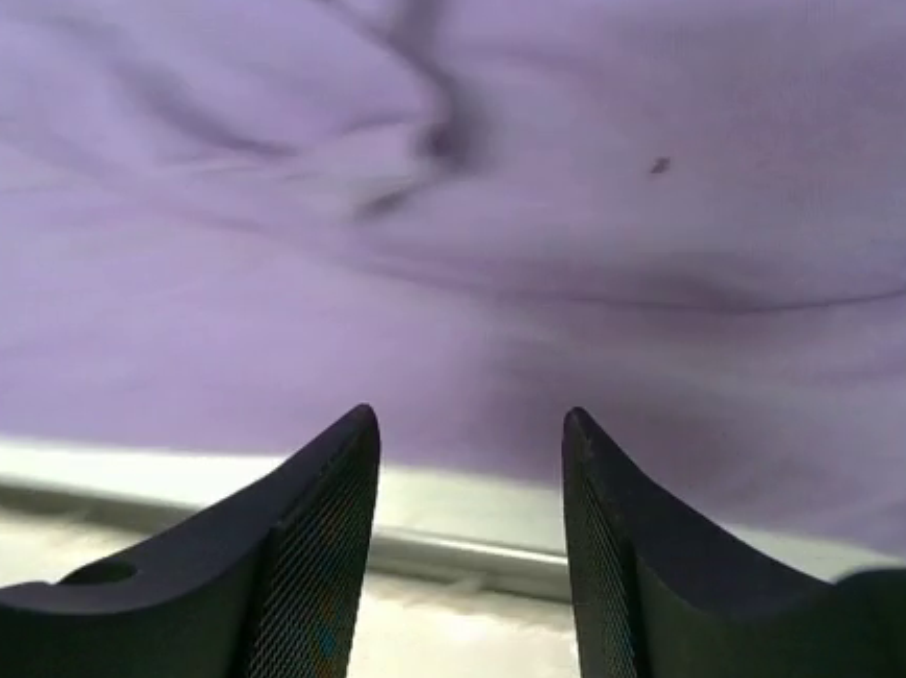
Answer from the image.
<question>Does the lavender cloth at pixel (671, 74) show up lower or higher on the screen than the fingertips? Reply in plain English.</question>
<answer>The lavender cloth at pixel (671, 74) is higher in the 2D image.</answer>
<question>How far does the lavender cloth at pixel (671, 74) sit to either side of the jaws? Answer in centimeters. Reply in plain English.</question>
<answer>Compared with the fingertips, the lavender cloth at pixel (671, 74) sits off to the side by 4.0 cm right.</answer>
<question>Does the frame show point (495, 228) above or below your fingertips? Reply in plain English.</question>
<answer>Point (495, 228) appears above the fingertips in the frame.</answer>
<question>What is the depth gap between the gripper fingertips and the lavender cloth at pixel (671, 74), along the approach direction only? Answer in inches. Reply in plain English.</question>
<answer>Only counting the approach direction, the lavender cloth at pixel (671, 74) is forward of the fingertip plane by 2.5 in.</answer>
